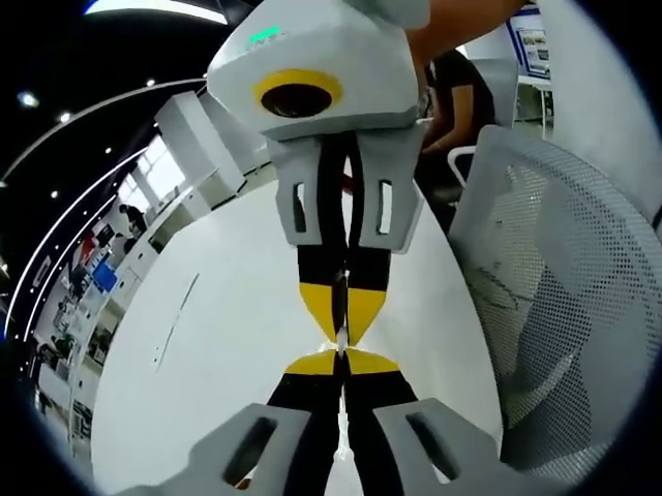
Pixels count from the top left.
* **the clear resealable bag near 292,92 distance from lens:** clear resealable bag not visible
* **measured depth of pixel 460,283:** 0.233 metres
